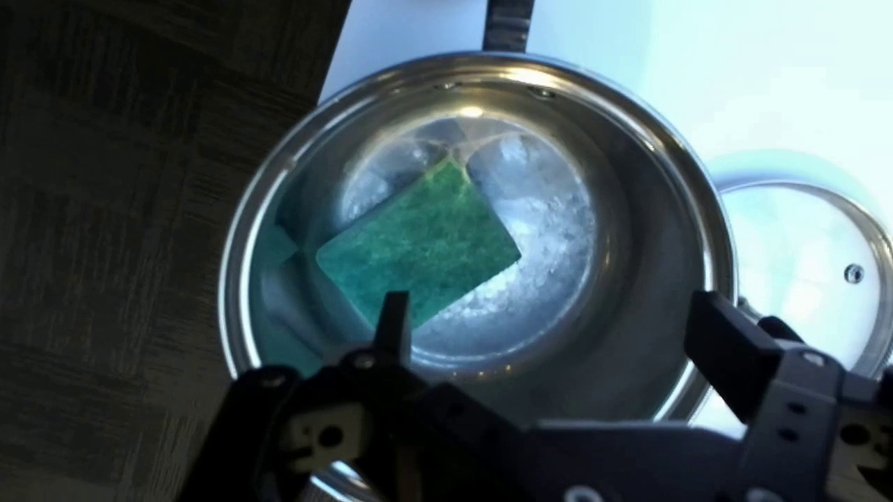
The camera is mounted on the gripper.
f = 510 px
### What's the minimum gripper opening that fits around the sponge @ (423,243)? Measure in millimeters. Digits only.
83

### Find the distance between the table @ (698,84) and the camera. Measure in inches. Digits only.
9.9

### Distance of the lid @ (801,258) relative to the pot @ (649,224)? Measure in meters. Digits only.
0.121

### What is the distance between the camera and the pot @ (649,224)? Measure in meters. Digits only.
0.224

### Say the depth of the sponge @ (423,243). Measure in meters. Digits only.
0.250

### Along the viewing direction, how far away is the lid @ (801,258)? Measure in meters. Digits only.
0.280

